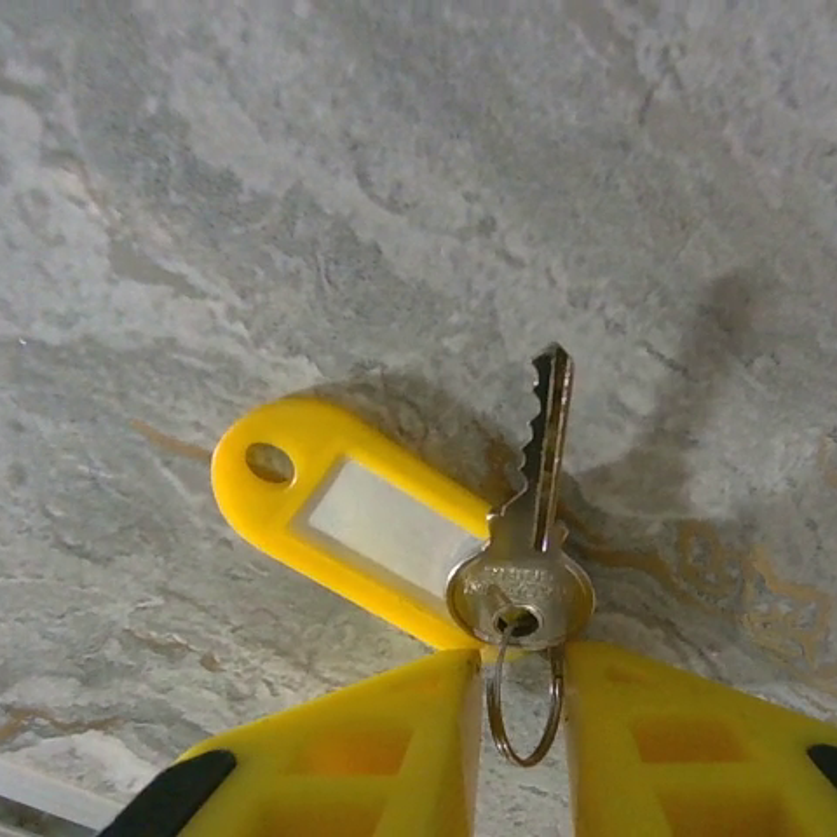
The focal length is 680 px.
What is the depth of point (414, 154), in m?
0.067
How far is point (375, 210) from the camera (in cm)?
6.9
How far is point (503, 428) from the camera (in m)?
0.079
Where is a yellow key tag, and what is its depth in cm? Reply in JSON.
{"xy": [313, 487], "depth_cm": 8.1}
